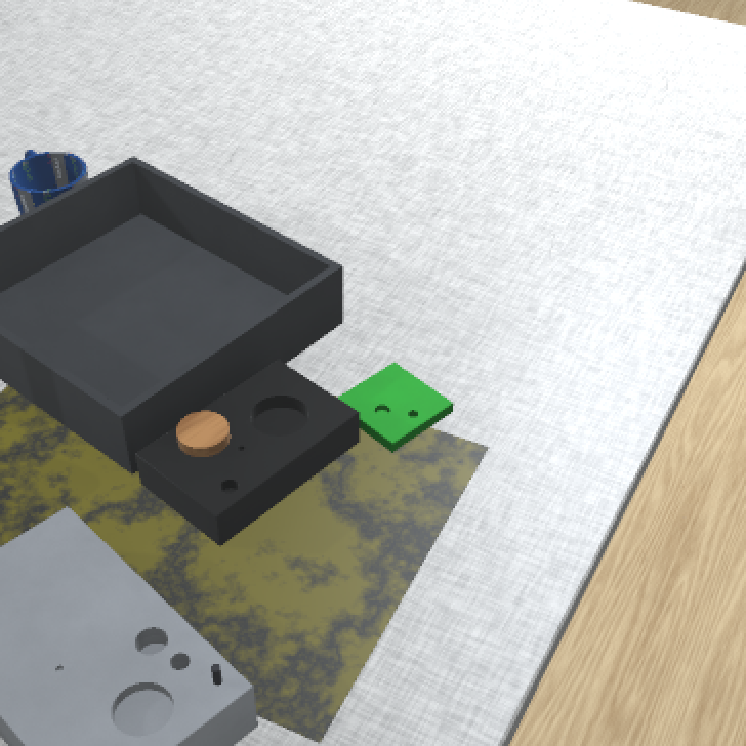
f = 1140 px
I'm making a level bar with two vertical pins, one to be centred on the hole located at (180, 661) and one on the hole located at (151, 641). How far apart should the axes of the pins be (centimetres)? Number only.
2.5

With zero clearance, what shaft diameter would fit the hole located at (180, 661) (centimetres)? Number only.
1.3

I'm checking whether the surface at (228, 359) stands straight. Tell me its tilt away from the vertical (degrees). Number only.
1

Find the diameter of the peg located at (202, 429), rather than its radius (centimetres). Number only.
4.0

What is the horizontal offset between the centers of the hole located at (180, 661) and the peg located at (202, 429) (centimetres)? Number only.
21.0

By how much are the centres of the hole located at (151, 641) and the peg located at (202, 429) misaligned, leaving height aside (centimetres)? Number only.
19.5

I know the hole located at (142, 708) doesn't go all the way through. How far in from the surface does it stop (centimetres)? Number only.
0.8

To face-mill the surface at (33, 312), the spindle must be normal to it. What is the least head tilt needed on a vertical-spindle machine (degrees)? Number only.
0

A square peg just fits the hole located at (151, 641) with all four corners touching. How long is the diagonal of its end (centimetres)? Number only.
2.1

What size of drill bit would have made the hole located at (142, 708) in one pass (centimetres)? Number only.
3.7

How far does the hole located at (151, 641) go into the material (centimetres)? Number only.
1.7

